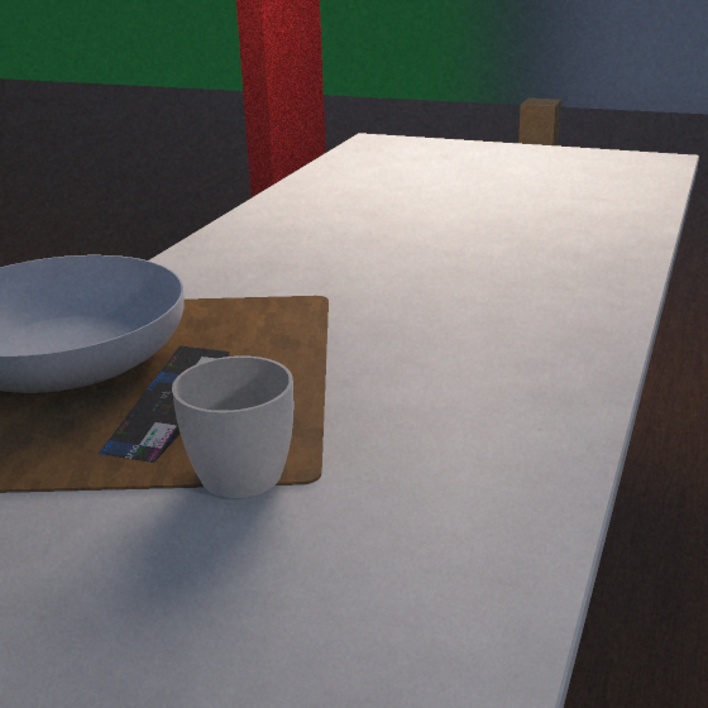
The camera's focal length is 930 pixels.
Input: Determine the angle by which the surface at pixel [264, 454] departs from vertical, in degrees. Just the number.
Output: 9
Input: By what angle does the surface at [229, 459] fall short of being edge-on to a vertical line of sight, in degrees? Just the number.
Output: 9
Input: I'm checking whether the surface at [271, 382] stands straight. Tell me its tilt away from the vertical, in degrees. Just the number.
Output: 3
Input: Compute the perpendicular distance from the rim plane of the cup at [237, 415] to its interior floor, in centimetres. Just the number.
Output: 7.8
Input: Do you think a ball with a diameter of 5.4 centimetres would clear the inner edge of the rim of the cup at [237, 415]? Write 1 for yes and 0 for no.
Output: 1
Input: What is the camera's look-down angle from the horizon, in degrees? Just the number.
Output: 26
